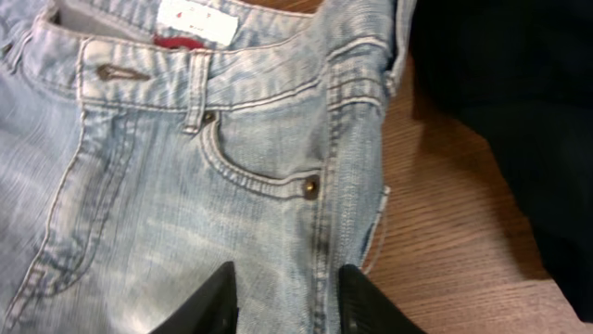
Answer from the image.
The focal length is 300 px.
Is the pixel column number of the black garment located at (503, 51) lower than that of the image's centre column?
no
Compared with the right side of the image, does the left side show less or more of the denim shorts located at (190, 157)?
more
The denim shorts located at (190, 157) would linger in the frame longest under a pan in which direction, left or right?
left
